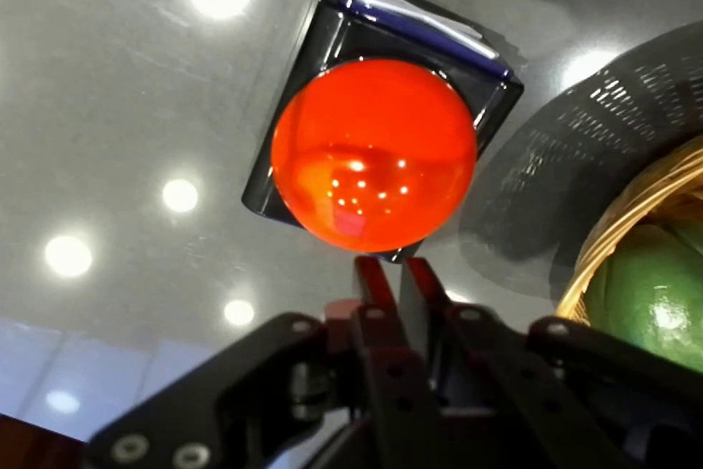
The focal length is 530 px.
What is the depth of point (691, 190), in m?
0.31
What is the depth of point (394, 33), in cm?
21.6
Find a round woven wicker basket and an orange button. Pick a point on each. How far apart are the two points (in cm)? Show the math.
Round woven wicker basket: pixel (670, 190), depth: about 25.3 cm
Orange button: pixel (373, 157), depth: about 20.9 cm
Offset in the image plane: about 14.9 cm
Depth offset = 25.3 - 20.9 = 4.4 cm
Straight-line distance = sqrt(offset in the image plane^2 + depth offset^2) = sqrt(14.9^2 + 4.4^2) = 15.5 cm
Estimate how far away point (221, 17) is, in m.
0.28
